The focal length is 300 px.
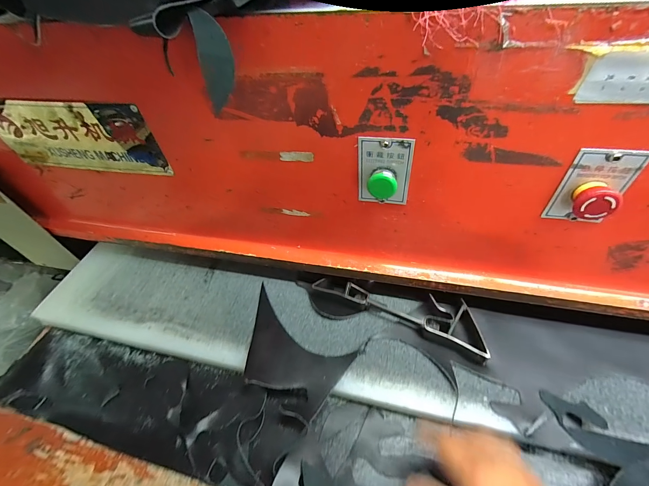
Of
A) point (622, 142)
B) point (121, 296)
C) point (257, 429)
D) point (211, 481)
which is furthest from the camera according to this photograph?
point (121, 296)

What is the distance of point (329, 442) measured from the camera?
41.4 centimetres

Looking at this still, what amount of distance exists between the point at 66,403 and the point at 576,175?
743 millimetres

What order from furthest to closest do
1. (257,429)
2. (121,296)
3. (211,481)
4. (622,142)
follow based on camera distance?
1. (121,296)
2. (257,429)
3. (211,481)
4. (622,142)

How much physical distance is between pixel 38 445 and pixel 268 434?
0.313m

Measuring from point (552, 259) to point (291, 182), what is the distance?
360 millimetres

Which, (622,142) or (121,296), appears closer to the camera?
(622,142)

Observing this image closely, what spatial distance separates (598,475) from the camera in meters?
0.368

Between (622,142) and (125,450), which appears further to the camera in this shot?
(125,450)

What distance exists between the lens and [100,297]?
1.840 ft

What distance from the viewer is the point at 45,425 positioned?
17.26 inches

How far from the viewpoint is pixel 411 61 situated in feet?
0.854

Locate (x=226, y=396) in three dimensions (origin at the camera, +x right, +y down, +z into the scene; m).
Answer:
(-0.146, 0.230, 0.458)

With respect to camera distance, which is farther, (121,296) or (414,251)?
(121,296)

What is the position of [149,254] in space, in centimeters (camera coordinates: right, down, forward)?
(-34.5, 2.3, 60.6)

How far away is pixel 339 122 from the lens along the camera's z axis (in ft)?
1.053

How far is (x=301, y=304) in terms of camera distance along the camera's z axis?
0.522 m

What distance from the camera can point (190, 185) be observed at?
1.523ft

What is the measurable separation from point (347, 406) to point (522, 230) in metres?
0.339

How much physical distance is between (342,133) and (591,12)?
0.212 m

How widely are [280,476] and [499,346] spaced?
0.351 m

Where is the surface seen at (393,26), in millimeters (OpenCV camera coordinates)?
(57, -177, 245)

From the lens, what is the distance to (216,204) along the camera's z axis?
46.8 centimetres
